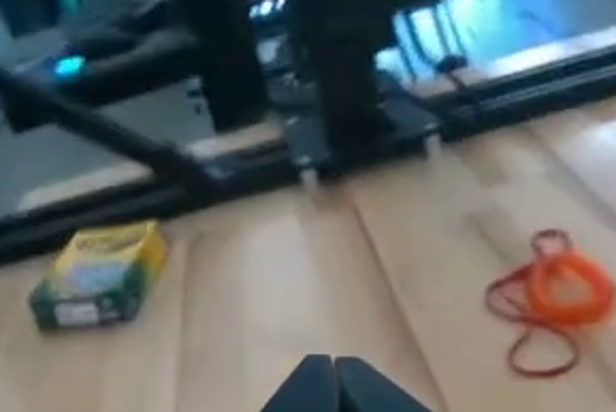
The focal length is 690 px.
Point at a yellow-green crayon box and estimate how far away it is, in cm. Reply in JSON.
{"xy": [92, 291], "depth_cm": 47.2}
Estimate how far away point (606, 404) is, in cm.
30.5
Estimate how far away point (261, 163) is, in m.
0.60
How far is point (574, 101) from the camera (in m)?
0.59
